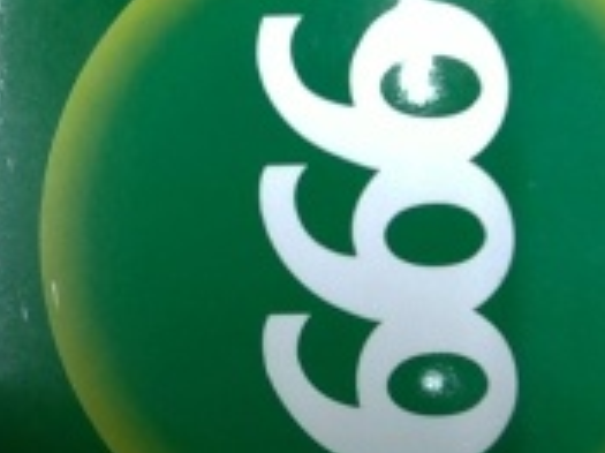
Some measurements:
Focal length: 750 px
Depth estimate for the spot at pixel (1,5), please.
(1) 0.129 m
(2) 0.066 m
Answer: (2) 0.066 m
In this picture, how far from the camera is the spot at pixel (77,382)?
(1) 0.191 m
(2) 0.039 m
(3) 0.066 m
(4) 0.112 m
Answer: (3) 0.066 m
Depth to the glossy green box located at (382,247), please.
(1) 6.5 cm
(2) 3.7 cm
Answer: (1) 6.5 cm
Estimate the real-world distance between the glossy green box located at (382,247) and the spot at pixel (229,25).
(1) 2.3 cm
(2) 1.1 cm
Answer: (1) 2.3 cm
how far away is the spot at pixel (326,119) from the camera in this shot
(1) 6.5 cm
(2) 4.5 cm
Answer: (1) 6.5 cm
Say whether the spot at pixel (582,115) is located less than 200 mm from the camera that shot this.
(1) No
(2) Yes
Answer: (2) Yes
